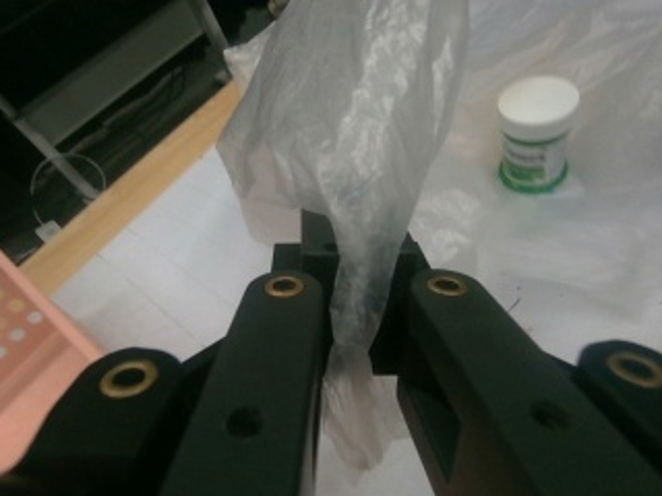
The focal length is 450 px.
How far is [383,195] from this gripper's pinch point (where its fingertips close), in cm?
1.5

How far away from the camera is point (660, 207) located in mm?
245

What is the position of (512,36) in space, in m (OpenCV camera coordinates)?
(0.144, -0.169, 0.361)

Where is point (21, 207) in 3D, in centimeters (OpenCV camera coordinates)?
(-106.3, -13.9, 150.0)

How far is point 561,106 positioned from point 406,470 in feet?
0.644

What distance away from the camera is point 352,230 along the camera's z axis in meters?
0.097

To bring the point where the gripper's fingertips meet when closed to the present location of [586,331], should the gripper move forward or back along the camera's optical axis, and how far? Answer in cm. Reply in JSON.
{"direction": "forward", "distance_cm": 11.0}

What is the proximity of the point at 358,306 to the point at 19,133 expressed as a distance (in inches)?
64.17

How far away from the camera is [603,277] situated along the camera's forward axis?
9.10 inches

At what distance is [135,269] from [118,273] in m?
0.015

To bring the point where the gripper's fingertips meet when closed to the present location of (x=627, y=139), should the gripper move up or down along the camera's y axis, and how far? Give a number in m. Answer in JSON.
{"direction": "up", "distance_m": 0.062}

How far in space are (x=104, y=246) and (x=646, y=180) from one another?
0.378 metres

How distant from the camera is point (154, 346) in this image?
283 millimetres

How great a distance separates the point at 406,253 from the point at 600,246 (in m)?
0.191

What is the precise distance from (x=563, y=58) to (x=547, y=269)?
0.185 metres

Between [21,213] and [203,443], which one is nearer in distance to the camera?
[203,443]

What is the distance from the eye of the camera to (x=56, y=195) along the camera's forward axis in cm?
152.8

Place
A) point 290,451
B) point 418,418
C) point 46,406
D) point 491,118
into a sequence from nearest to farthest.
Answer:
point 290,451, point 418,418, point 46,406, point 491,118

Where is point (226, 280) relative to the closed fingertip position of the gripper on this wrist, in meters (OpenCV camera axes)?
(-0.072, 0.026, 0.193)

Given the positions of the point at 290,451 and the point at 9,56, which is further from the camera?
the point at 9,56

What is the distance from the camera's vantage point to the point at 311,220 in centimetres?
10.4

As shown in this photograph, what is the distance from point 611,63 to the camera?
0.316 metres

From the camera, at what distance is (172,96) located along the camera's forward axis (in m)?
1.919

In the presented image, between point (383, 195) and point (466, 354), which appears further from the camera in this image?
point (383, 195)

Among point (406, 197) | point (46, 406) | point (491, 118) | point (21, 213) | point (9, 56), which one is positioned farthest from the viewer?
point (21, 213)

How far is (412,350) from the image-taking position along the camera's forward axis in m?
0.087

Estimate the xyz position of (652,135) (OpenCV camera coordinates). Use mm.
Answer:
(194, -68, 276)
